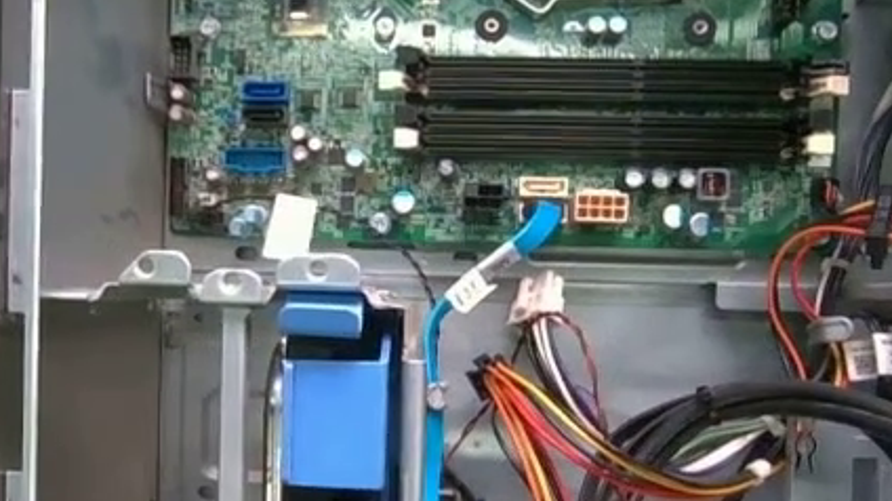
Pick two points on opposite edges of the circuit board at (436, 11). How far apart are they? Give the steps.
Actual size ≈ 24.9 cm
Edge pixels: (173, 5), (840, 22)
Size in pixels = √((840 − 173)² + (22 − 5)²) = 667 px
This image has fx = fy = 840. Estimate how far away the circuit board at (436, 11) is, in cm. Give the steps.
Distance = focal length × actual size / size in pixels = 840 × 24.9 / 667 = 31.4 cm
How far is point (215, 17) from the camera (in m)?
0.320
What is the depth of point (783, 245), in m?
0.288
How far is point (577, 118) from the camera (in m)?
0.305
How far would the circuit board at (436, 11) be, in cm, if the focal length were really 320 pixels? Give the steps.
Distance = focal length × actual size / size in pixels = 320 × 24.9 / 667 = 11.9 cm
